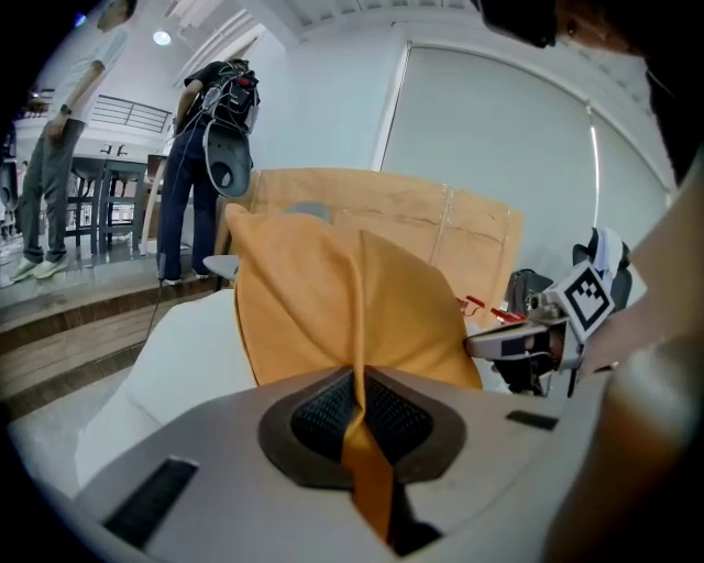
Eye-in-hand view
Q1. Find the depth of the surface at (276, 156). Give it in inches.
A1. I'd estimate 38.2 inches.

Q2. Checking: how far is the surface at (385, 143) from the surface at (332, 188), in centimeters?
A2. It's about 51.8 centimeters.

